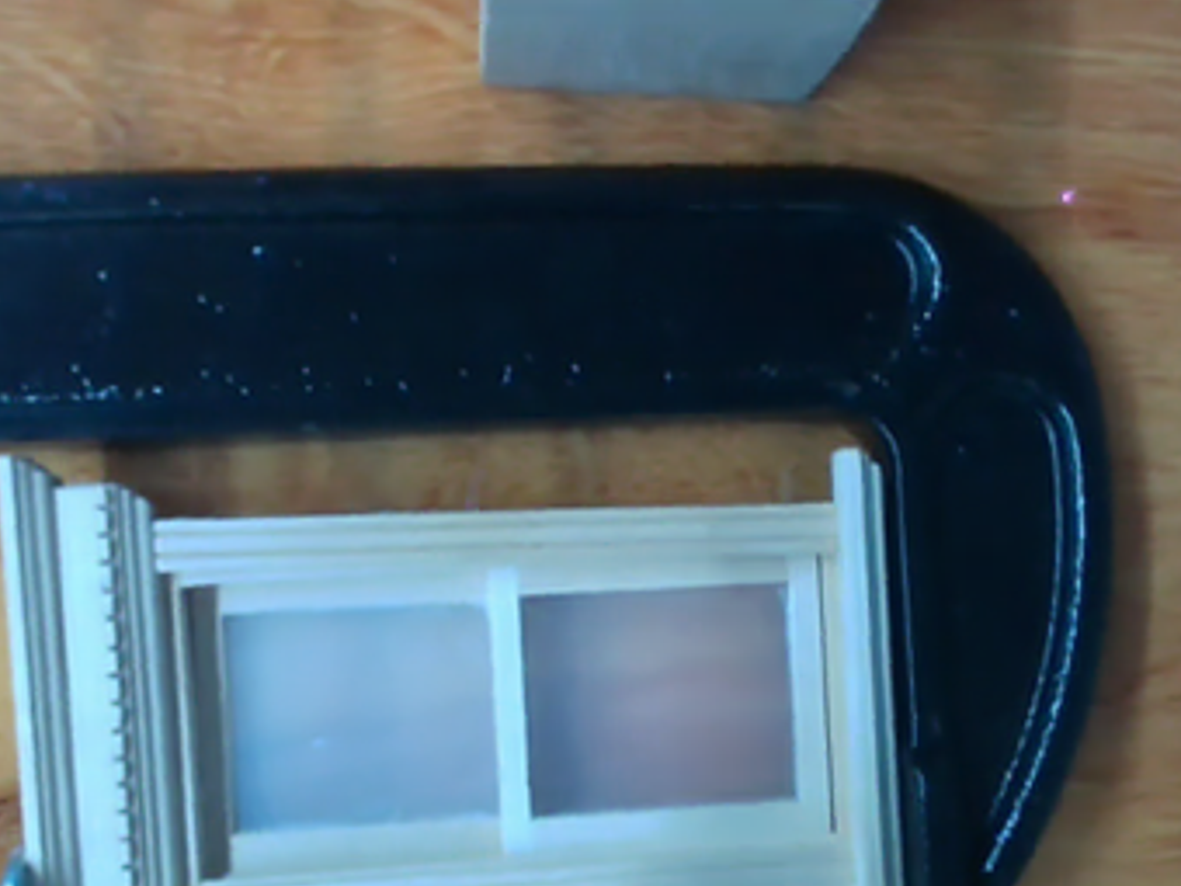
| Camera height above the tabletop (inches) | 11.4 |
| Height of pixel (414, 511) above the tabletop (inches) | 0.0 |
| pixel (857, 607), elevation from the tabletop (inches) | 0.9 |
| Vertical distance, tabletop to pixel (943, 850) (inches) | 1.1 |
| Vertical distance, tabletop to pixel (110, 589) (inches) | 0.8 |
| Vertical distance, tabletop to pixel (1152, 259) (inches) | 0.0 |
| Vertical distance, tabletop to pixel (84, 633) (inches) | 0.8 |
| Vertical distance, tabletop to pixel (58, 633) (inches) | 0.8 |
